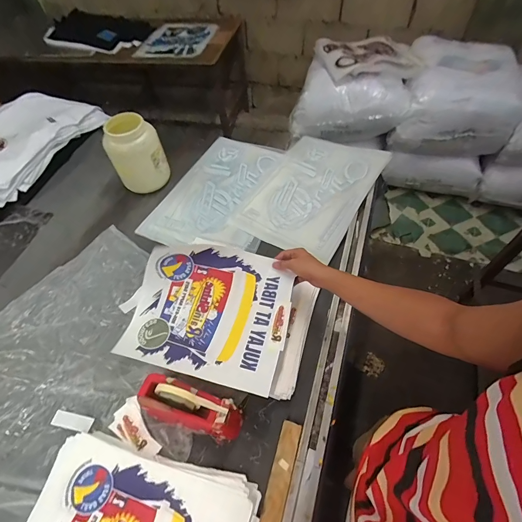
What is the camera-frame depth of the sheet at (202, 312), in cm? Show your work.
Opposite edges: (122, 305), (282, 350)
Real size across the line of sight: about 37.5 cm
Apparent size = sqrt((282 - 122)^2 + (350 - 305)^2) = 166 px
Focal length: about 320 px
Depth = focal length * real size / apparent size = 320 * 37.5 / 166 = 72.3 cm
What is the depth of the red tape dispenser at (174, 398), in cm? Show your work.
Opposite edges: (139, 389), (240, 429)
Real size across the line of sight: about 22.0 cm
Apparent size = sqrt((240 - 139)^2 + (429 - 389)^2) = 109 px
Depth = focal length * real size / apparent size = 320 * 22.0 / 109 = 64.6 cm
